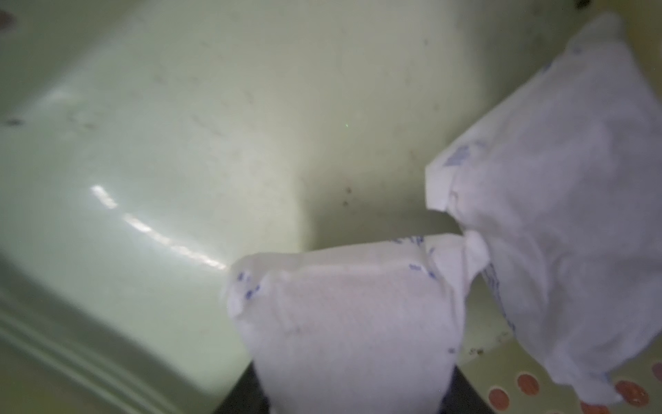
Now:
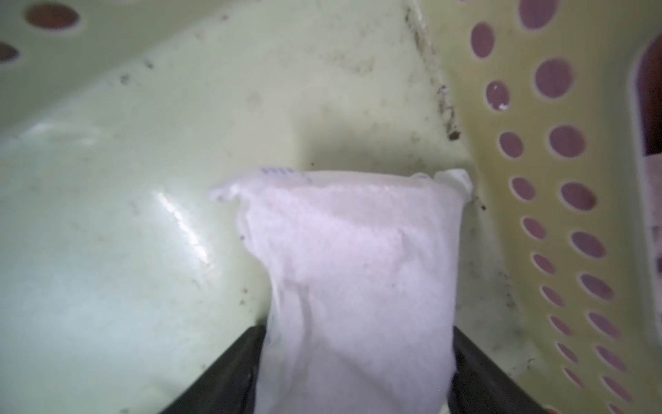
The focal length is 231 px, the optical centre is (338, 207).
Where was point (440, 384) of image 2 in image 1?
moved
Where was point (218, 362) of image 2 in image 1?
on the gripper
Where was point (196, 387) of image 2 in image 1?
on the gripper
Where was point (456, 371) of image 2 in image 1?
on the gripper
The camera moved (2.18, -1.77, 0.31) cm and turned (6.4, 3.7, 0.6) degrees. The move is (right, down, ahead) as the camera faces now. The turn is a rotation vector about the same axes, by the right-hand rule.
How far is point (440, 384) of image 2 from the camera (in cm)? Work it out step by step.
In image 1: it moved, so can't triangulate
Depth ≈ 6.9 cm
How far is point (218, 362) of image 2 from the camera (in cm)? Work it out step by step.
In image 1: it moves with the camera, so can't triangulate
Depth ≈ 7.6 cm
